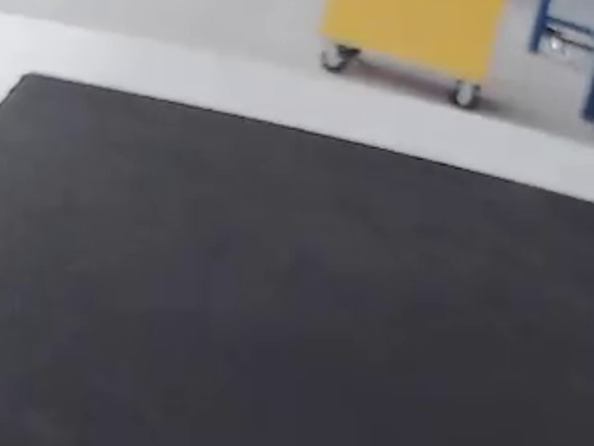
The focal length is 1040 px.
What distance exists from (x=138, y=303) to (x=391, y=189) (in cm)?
30.9

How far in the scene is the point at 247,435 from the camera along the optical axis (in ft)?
1.52

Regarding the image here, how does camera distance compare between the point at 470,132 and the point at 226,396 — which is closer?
the point at 226,396

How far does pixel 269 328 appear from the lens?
558 millimetres

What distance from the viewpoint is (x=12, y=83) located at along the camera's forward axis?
32.85 inches

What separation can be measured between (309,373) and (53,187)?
23.5cm

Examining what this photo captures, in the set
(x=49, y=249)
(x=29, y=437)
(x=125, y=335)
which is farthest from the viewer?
(x=49, y=249)

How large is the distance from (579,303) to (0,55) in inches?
21.61

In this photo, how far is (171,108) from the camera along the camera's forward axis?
2.813 ft

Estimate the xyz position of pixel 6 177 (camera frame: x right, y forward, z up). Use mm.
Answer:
(-189, 657, 31)

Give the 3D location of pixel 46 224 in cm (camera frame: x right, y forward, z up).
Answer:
(-14.9, 60.6, 0.0)

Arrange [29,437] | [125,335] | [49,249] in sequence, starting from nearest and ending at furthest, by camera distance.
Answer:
[29,437] < [125,335] < [49,249]

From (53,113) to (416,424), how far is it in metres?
0.42

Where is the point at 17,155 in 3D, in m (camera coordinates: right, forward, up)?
(-0.192, 0.696, 0.049)

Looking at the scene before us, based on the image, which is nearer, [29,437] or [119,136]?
[29,437]

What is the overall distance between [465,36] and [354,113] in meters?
2.89

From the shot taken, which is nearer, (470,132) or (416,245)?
(416,245)

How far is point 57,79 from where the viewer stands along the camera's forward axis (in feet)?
2.82

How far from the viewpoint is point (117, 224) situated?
0.63 metres

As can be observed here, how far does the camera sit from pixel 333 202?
747 millimetres

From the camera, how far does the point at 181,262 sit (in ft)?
1.99

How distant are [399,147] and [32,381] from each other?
51.4 cm

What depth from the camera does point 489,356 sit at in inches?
23.10
